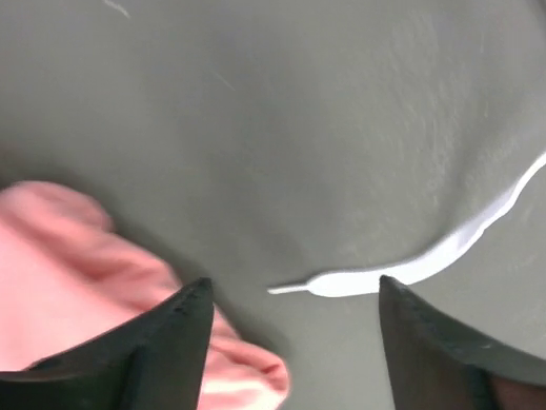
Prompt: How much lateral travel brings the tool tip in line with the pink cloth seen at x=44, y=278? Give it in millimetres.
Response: left by 93

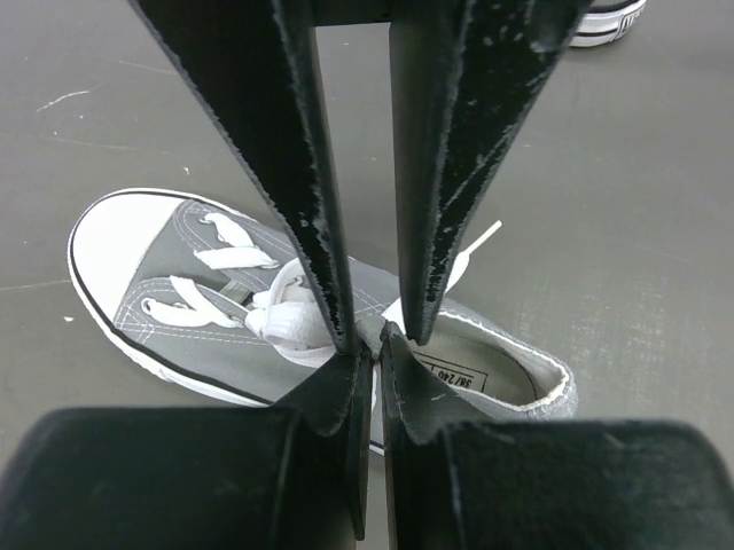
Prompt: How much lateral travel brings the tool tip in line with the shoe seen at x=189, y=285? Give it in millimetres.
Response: left by 83

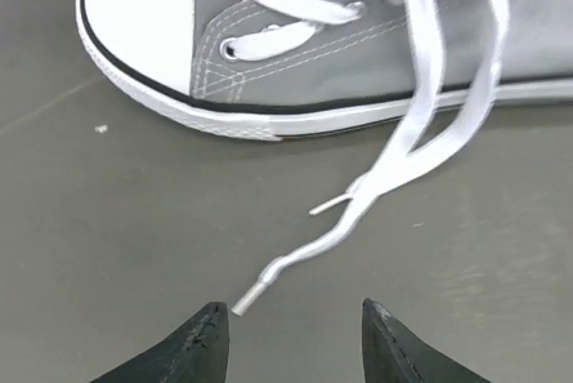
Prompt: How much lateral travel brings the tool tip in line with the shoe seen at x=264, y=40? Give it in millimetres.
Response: left by 12

